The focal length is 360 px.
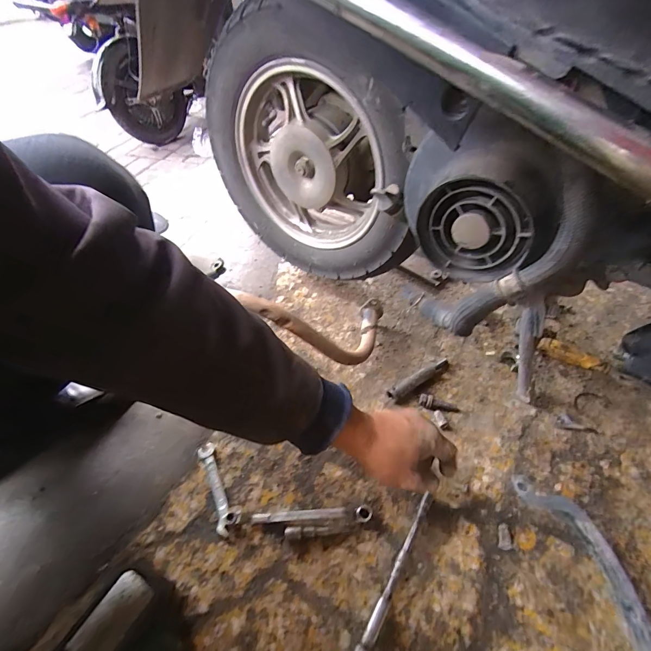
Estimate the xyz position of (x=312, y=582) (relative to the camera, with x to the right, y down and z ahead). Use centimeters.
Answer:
(-1.3, 27.2, 38.0)

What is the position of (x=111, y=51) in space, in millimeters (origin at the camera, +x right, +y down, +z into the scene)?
(-869, -1114, 1462)

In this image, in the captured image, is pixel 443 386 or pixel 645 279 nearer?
pixel 645 279

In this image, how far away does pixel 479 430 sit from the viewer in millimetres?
496

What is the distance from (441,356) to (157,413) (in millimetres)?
440

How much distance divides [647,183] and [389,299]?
1.729ft

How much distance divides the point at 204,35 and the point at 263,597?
0.79 meters

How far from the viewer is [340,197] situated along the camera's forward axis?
554 mm

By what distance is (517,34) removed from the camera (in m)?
0.18

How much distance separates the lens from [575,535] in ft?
1.33

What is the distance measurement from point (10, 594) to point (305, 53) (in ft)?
2.22

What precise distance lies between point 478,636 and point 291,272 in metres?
0.61

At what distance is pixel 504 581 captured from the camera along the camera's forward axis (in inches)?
15.02

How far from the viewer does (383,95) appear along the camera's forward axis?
404 mm

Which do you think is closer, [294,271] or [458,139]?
[458,139]

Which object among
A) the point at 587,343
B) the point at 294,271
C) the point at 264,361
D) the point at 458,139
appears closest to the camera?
the point at 458,139

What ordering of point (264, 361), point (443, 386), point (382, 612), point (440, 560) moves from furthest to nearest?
point (443, 386) > point (440, 560) > point (382, 612) > point (264, 361)

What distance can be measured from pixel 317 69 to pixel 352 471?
19.89 inches

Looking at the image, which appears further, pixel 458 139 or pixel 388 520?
pixel 388 520

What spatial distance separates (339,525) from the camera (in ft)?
1.35

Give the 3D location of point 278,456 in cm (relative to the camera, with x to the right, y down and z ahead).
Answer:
(-6.2, 17.2, 47.4)

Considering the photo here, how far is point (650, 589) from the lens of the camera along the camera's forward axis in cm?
37.1

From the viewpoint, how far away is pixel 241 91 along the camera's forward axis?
0.53 m
